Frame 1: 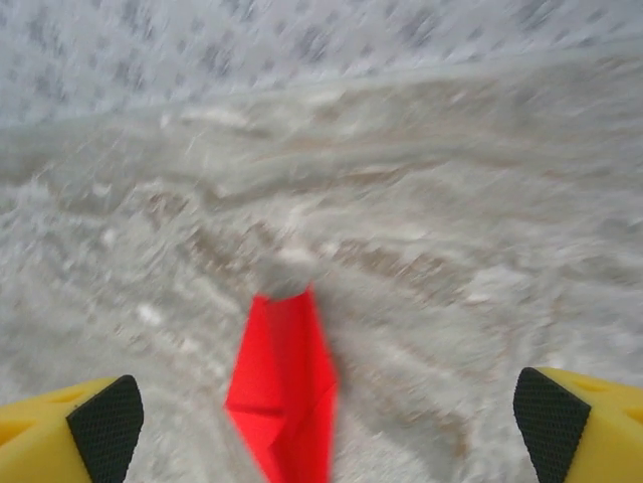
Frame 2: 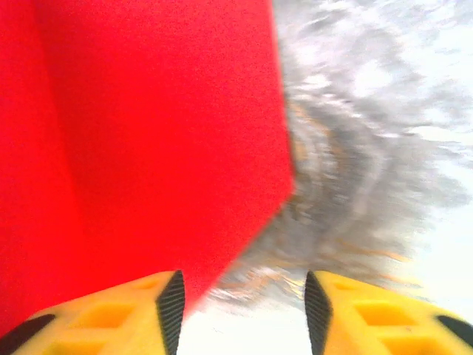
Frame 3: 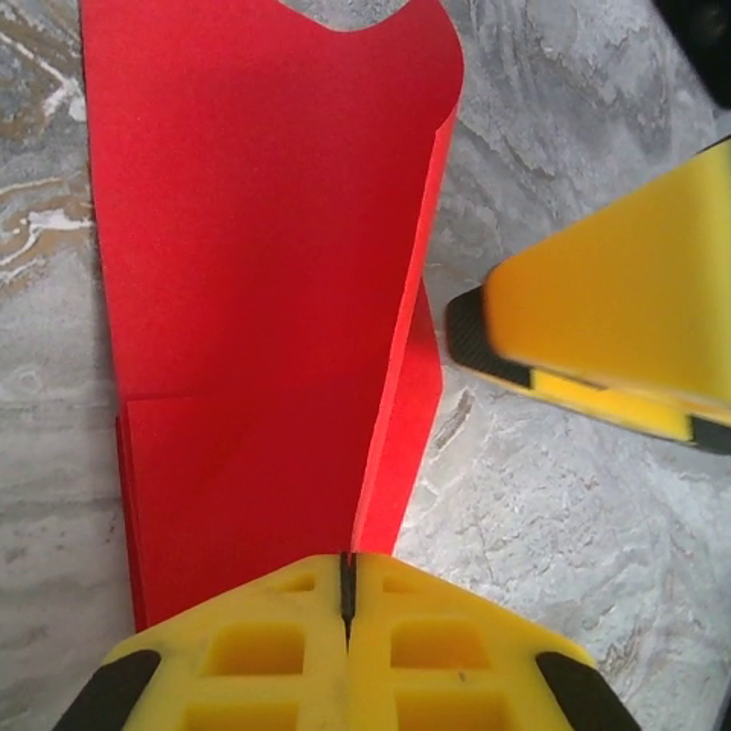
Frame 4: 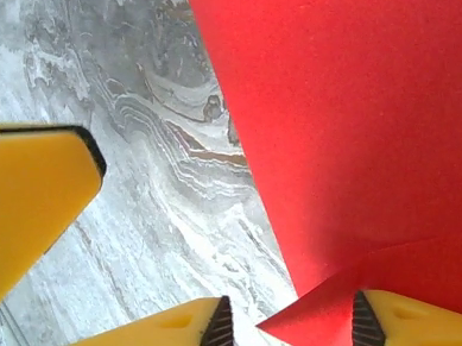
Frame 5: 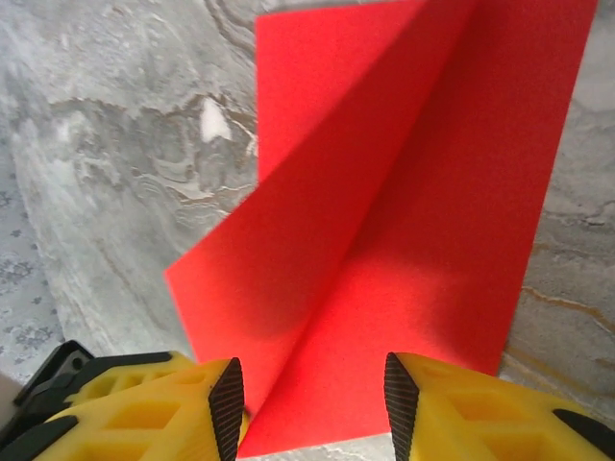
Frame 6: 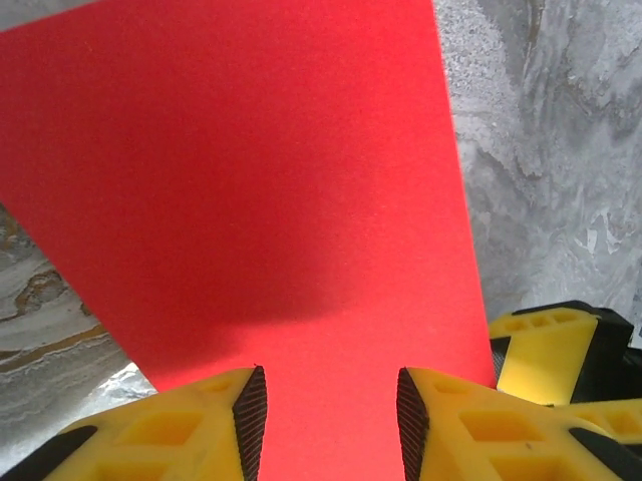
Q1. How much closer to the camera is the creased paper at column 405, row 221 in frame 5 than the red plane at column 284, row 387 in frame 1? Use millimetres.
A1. 208 millimetres.

